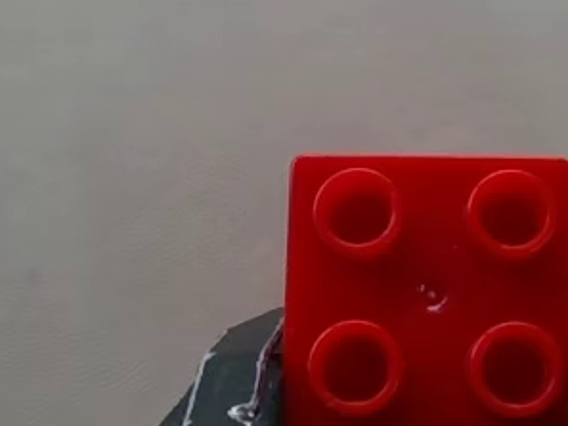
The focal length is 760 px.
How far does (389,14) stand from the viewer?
131mm

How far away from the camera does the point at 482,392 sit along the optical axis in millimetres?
73

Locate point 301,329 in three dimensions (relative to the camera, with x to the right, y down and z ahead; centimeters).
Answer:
(0.2, 1.2, 8.0)

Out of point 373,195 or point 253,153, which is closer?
point 373,195

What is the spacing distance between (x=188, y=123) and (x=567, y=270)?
0.219 ft

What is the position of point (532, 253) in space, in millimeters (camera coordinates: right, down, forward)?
(26, 4, 77)

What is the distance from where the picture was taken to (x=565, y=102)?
126mm

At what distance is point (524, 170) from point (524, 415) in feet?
0.086

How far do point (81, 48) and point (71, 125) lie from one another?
0.046 ft

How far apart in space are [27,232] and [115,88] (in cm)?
2.7

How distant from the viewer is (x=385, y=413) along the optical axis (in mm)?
76

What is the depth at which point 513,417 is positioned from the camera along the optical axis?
0.072 meters

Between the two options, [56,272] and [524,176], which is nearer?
[524,176]

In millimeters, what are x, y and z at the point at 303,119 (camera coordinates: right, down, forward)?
(3, -15, 124)

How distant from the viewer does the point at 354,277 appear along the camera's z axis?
0.080m

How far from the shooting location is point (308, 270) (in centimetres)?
8.2

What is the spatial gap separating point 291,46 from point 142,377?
0.194 feet

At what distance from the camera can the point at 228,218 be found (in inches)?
4.61

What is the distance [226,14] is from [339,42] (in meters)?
0.020

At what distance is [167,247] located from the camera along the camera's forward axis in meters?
0.116

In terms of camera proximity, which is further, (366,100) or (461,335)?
(366,100)
